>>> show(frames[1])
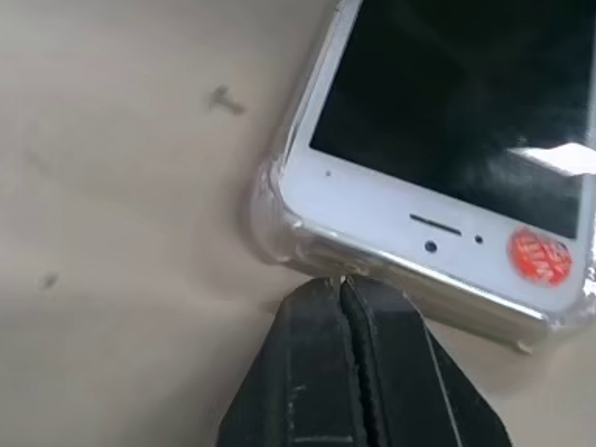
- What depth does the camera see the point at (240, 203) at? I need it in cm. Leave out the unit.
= 11.0
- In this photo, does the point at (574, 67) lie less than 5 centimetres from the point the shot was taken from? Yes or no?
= no
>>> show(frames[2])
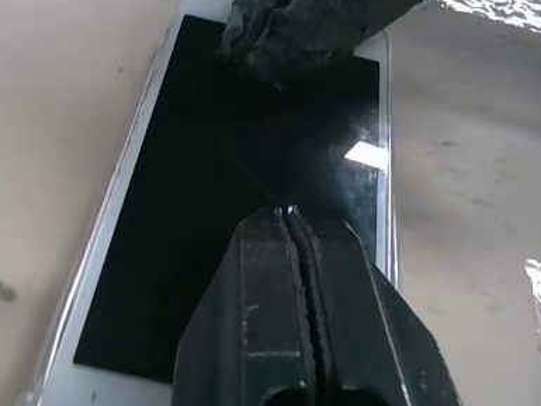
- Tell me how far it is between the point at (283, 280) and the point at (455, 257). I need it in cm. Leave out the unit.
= 5.6
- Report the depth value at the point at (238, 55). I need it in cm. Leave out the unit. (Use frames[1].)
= 12.5
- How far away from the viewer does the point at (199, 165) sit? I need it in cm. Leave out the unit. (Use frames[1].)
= 11.2
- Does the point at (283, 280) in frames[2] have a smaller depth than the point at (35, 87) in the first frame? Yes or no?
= yes
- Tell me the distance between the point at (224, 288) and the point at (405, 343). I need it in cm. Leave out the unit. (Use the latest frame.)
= 2.4
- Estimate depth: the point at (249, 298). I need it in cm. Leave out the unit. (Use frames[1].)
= 10.2
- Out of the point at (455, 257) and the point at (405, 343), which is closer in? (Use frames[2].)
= point at (405, 343)
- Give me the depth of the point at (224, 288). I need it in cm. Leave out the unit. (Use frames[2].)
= 7.4
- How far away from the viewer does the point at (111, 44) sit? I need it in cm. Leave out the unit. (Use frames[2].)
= 12.5
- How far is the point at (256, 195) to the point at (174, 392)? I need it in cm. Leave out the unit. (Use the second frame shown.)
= 4.6
